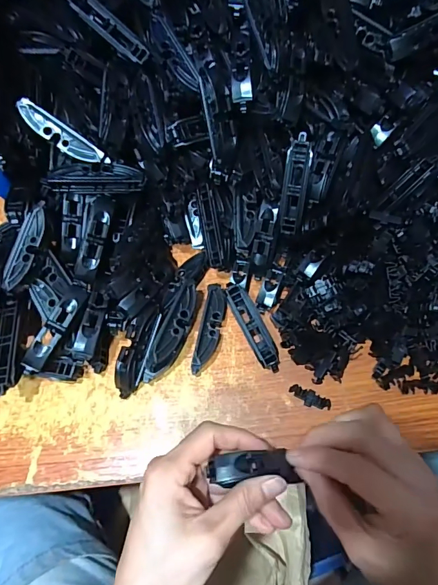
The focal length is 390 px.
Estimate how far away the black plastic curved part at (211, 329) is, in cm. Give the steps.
Edge pixels: (217, 283), (197, 375)
Real size ≈ 8.2 cm
Apparent size = √((217 - 197)² + (375 - 283)²) = 94 px
Distance = focal length · real size / apparent size = 390 · 8.2 / 94 = 34.0 cm
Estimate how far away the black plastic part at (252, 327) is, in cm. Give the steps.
Edge pixels: (230, 283), (277, 372)
Real size ≈ 8.8 cm
Apparent size = √((277 - 230)² + (372 - 283)²) = 101 px
Distance = focal length · real size / apparent size = 390 · 8.8 / 101 = 34.0 cm
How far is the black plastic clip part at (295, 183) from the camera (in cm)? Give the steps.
Edge pixels: (302, 131), (286, 234)
Real size ≈ 8.6 cm
Apparent size = √((302 - 286)² + (234 - 131)²) = 104 px
Distance = focal length · real size / apparent size = 390 · 8.6 / 104 = 32.2 cm
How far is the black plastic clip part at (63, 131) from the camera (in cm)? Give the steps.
Edge pixels: (19, 100), (108, 164)
Real size ≈ 9.0 cm
Apparent size = √((108 - 19)² + (164 - 100)²) = 110 px
Distance = focal length · real size / apparent size = 390 · 9.0 / 110 = 31.9 cm
